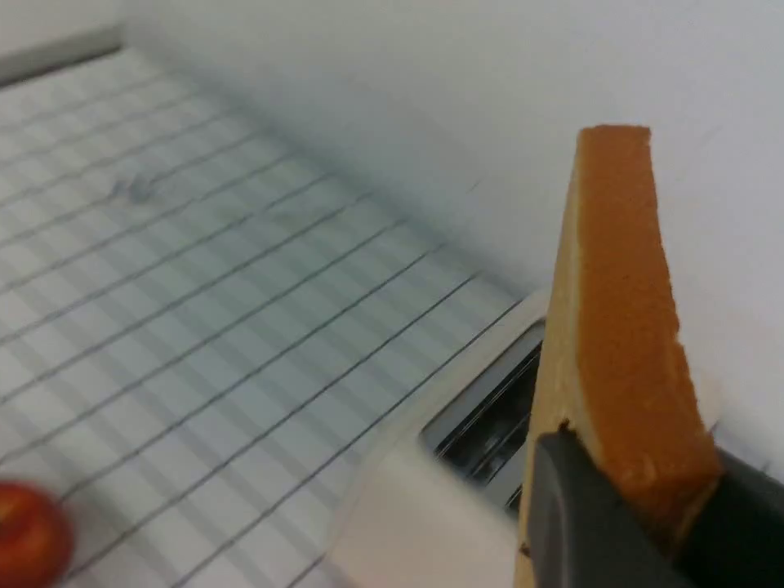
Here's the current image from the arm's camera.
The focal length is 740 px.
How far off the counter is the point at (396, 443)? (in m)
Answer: It's 0.159 metres up.
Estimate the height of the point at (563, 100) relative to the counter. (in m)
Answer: It's 0.189 metres up.
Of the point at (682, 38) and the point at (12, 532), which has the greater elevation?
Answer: The point at (682, 38) is higher.
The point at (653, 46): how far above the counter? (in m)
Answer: Its height is 0.257 metres.
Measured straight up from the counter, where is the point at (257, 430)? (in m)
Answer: Its height is 0.000 metres.
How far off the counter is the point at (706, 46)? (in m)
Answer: It's 0.273 metres up.
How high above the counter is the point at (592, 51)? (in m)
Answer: It's 0.234 metres up.
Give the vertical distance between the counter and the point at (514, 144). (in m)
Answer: It's 0.131 metres up.
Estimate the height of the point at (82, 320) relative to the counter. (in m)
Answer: Its height is 0.000 metres.
